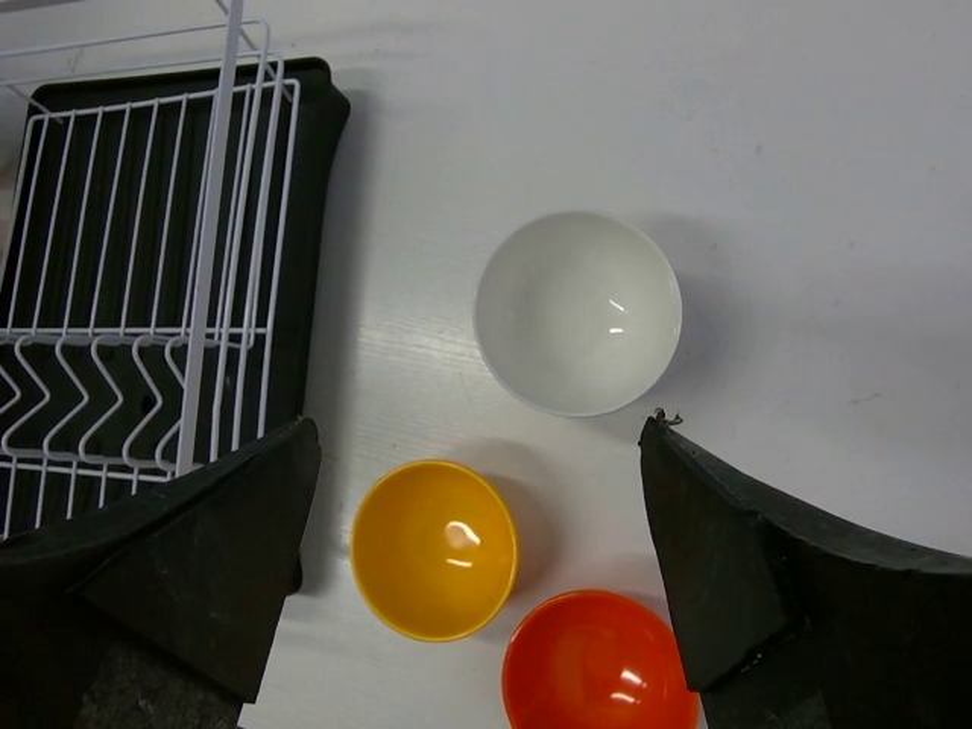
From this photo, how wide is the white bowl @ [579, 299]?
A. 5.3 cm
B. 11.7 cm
B.
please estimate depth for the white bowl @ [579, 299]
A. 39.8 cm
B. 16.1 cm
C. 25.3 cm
A.
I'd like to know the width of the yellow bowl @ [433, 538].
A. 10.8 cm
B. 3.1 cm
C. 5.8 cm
A.
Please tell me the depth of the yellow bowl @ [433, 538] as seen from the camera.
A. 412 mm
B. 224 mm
A.
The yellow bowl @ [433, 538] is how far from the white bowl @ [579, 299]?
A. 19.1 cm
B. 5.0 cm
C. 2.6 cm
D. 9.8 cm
A.
